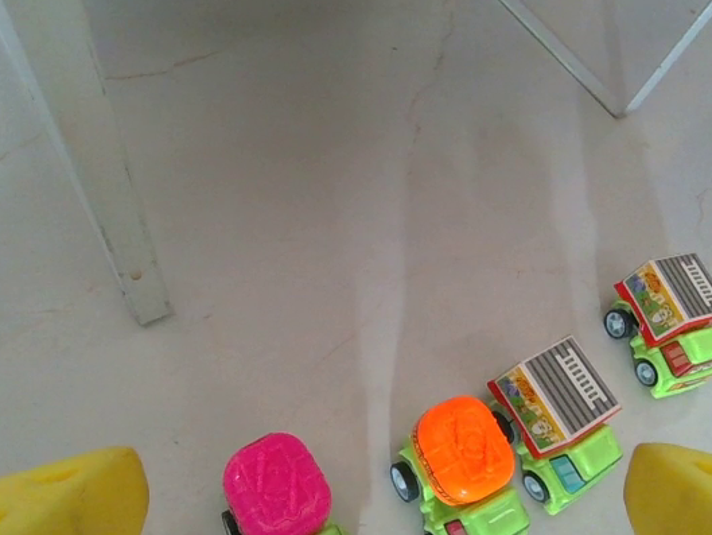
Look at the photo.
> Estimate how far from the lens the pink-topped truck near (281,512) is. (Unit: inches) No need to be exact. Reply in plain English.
The distance between the lens and the pink-topped truck near (281,512) is 5 inches.
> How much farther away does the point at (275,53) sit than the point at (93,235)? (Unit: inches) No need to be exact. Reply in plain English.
Along the optical axis, the point at (275,53) is offset behind the point at (93,235) by 3 inches.
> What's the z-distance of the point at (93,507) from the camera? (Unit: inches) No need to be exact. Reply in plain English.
The distance between the lens and the point at (93,507) is 3 inches.
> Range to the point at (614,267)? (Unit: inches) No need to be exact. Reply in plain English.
Relative to the camera, the point at (614,267) sits at a depth of 10 inches.
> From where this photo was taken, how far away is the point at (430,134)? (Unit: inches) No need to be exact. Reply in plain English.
The point at (430,134) sits 11 inches from the camera.
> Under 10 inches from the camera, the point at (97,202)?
yes
